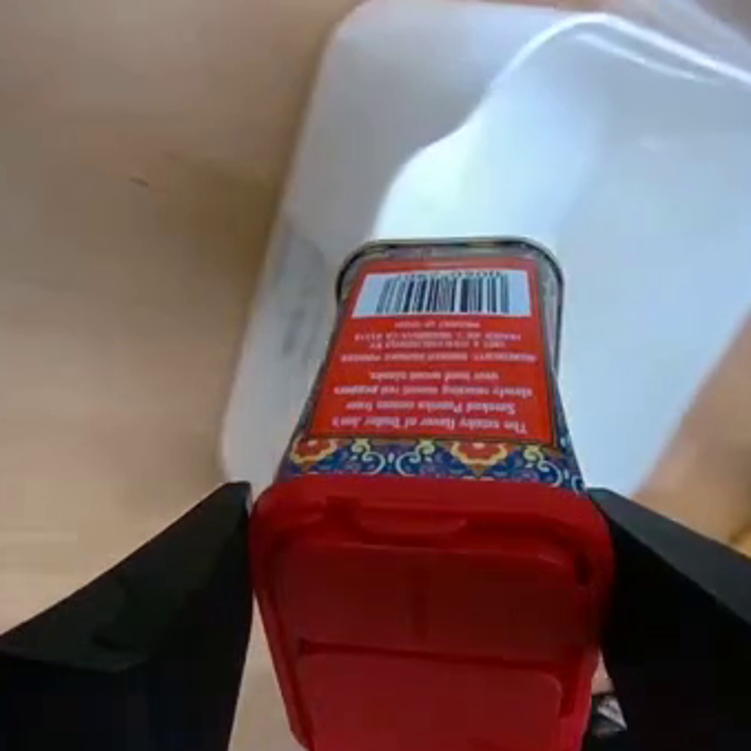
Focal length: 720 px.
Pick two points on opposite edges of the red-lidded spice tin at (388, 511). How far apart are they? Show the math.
Actual size ≈ 4.1 cm
Opposite edges: (253, 511), (599, 511)
Size in the image = 599 - 253 = 346 px
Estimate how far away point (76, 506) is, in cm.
26.2
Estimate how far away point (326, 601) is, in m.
0.090
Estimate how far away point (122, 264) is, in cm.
21.4
